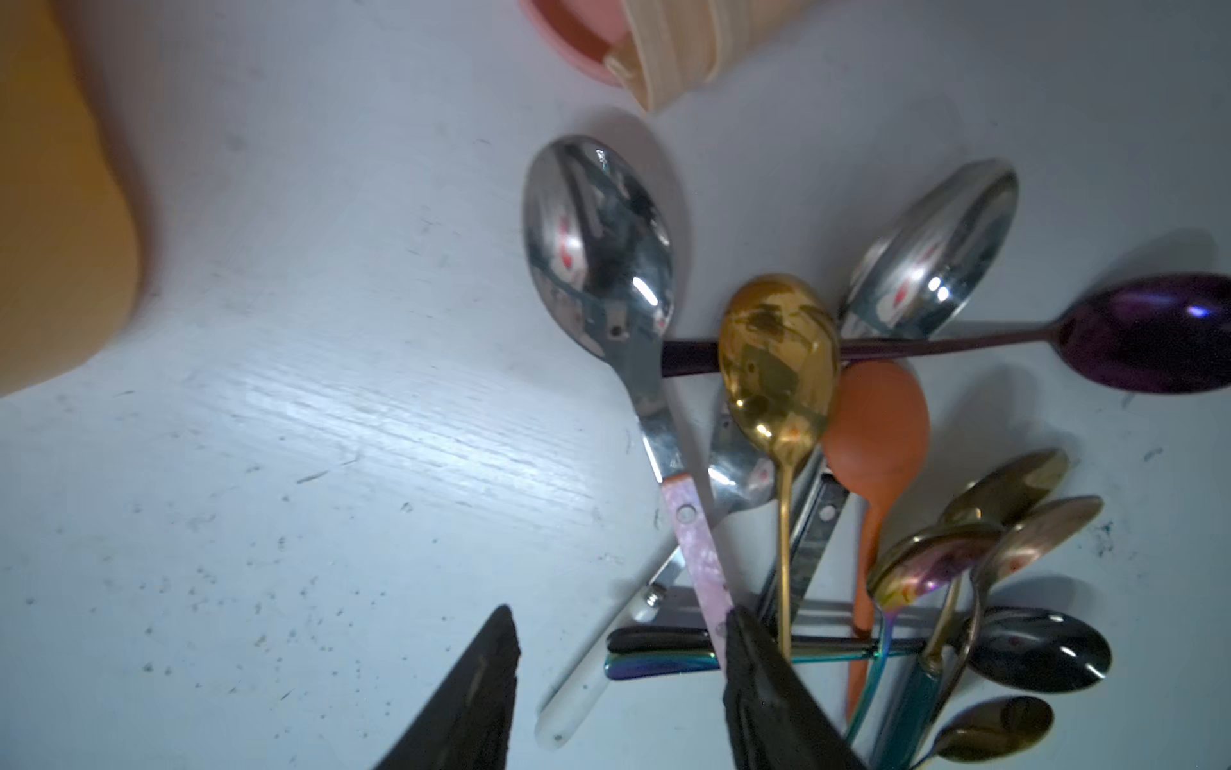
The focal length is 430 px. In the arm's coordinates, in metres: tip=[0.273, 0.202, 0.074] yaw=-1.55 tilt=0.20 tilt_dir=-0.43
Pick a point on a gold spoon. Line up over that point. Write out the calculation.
Gold spoon: at (776, 335)
Where the gripper would land: (600, 483)
Error right in the picture ≈ 0.052 m
Error up in the picture ≈ 0.053 m
Picture right, in the arm's axes = (cos(yaw), sin(yaw)) = (cos(-1.55), sin(-1.55)) = (0.021, -1.000)
Picture up, in the arm's axes = (-sin(yaw), cos(yaw)) = (1.000, 0.021)
Move = error right * picture right + error up * picture up = 0.052 * (0.021, -1.000) + 0.053 * (1.000, 0.021) = (0.054, -0.051) m
New position = tip + move = (0.273, 0.202) + (0.054, -0.051) = (0.327, 0.151) m
Length of the move = sqrt(0.054^2 + (-0.051)^2) = 0.074 m
Already lined up (within 0.02 m)? 0.074 >= 0.02, so no
